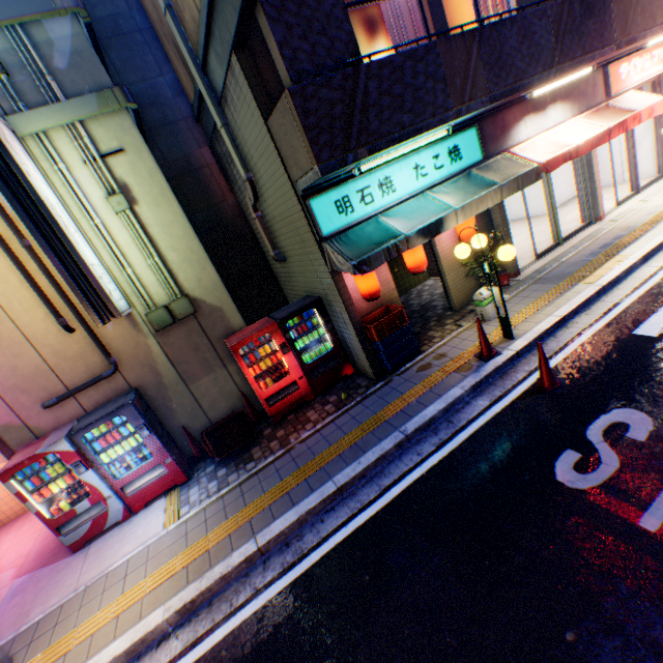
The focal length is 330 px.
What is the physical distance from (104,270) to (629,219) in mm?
13467

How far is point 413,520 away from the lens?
4.34 metres

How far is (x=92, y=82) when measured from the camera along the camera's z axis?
6.04 meters

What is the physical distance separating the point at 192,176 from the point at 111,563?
29.3 feet

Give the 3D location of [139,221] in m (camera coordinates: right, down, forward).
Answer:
(-3.86, -2.22, 6.66)

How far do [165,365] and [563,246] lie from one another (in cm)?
1134

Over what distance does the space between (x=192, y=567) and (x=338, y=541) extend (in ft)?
7.38

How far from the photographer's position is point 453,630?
125 inches

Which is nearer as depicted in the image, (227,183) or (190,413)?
(190,413)

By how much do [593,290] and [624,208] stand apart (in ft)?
19.4

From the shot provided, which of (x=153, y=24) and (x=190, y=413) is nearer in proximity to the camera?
(x=190, y=413)

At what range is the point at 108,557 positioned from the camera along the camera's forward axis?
229 inches

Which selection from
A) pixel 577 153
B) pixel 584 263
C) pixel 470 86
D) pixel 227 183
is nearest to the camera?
pixel 470 86

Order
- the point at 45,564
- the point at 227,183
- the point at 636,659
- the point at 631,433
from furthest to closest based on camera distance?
the point at 227,183, the point at 45,564, the point at 631,433, the point at 636,659

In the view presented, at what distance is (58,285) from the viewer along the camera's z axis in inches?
241

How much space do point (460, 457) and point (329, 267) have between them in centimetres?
403

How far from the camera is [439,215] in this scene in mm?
6484

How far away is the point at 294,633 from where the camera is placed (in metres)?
3.72

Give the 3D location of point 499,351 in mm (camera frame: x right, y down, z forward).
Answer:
(3271, 393, 6441)

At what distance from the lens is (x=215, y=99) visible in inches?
266

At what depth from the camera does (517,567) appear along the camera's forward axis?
3424mm

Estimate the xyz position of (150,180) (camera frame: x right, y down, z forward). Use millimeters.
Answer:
(-3615, -3014, 6629)
